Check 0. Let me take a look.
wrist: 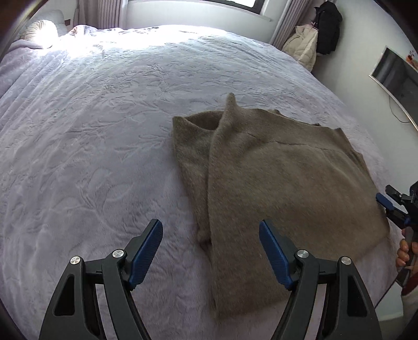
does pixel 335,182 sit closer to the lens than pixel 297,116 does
yep
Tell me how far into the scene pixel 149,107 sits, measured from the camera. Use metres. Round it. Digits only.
0.22
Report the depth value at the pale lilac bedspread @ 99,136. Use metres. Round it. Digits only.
0.18
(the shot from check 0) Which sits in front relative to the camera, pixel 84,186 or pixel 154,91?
pixel 84,186
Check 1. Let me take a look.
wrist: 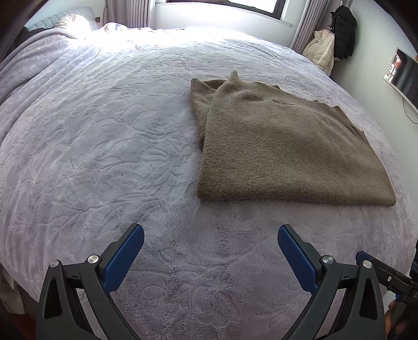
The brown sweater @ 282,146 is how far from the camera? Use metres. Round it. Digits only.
0.18
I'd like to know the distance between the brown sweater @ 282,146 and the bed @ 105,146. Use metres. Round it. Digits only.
0.22
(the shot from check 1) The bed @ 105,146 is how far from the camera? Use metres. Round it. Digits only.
0.16
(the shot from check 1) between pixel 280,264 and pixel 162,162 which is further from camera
pixel 162,162
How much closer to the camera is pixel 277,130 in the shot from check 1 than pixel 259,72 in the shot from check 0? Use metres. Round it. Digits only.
0.19
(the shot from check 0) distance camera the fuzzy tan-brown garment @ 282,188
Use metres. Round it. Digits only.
0.16
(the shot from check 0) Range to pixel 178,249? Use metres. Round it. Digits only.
0.13
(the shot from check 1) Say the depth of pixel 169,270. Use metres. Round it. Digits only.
0.11
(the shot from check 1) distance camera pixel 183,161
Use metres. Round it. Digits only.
0.17
